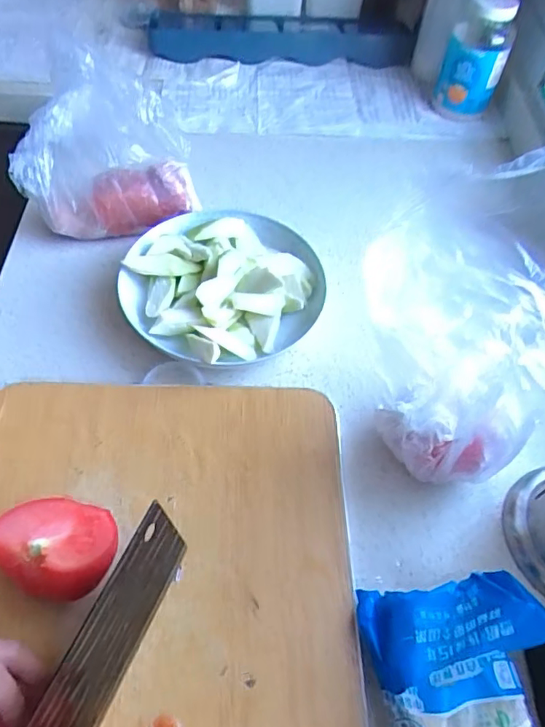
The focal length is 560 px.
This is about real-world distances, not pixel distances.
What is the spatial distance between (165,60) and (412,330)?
0.657m

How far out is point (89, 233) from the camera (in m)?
0.585

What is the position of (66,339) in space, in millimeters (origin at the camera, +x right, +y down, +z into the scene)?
(-194, -23, 521)

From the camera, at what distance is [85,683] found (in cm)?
31.1

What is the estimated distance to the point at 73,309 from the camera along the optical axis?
0.549 m

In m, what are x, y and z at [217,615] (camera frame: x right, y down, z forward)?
(-0.038, 0.174, 0.379)

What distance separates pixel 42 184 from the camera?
0.563m

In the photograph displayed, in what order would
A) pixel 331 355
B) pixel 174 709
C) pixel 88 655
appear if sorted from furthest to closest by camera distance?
pixel 331 355, pixel 174 709, pixel 88 655

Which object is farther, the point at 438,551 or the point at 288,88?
the point at 288,88

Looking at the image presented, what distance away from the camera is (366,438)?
48.9cm

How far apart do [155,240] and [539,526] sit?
0.426m

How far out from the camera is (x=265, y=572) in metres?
0.398

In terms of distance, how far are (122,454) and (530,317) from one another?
1.019ft

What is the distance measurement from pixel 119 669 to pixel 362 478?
0.233m

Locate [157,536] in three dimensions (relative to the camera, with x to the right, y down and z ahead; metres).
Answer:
(-0.073, 0.109, 0.346)

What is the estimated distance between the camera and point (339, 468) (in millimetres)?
453

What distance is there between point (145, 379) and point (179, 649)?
226 millimetres

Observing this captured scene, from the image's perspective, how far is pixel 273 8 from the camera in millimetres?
934

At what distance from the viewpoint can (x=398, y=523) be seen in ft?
1.469

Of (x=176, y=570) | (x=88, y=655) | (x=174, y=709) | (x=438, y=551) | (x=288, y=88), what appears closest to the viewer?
(x=88, y=655)

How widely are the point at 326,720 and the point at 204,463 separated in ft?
0.648

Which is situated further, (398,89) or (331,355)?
(398,89)

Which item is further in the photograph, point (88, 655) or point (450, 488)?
point (450, 488)
